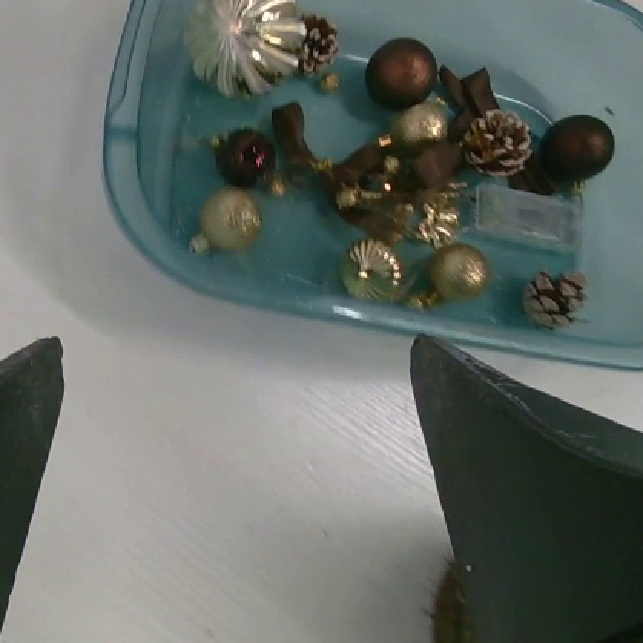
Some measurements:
Q1. Trimming one side off the image so that the part of the tray at pixel [563, 48] is cut out, which side goes, the right or left?
A1. right

Q2. If this photo were flipped top-to-bottom, on which side would the pine cone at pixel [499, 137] appear, left or right?
A2. right

Q3. For the quickest grab of the pine cone, should the gripper parked at the right or left edge of the picture be used?
A3. right

Q4. To hold on to the tray at pixel [563, 48] for as long as possible while panning, which way should the camera go, right or left?
A4. right

